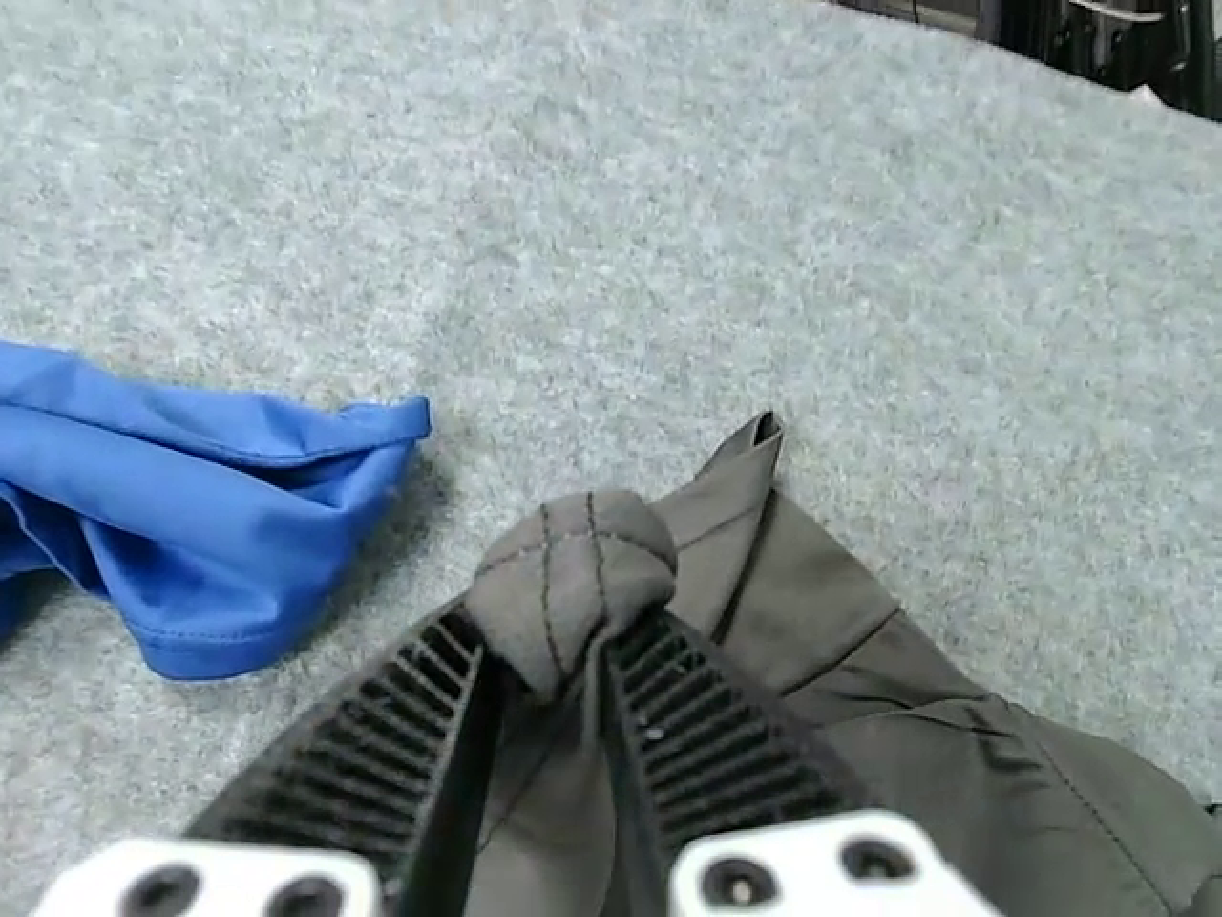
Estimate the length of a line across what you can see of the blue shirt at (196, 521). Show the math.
Actual size ≈ 8.6 cm
Endpoints: (175, 679), (214, 391)
Size in pixels = √((214 − 175)² + (679 − 391)²) = 291 px
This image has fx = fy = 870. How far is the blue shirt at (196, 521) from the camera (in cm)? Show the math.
Distance = focal length × actual size / size in pixels = 870 × 8.6 / 291 = 25.7 cm
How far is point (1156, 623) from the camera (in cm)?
28.9
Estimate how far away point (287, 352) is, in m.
0.313
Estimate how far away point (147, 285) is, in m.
0.320
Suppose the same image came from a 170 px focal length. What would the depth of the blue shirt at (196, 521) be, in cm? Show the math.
Distance = focal length × actual size / size in pixels = 170 × 8.6 / 291 = 5.0 cm
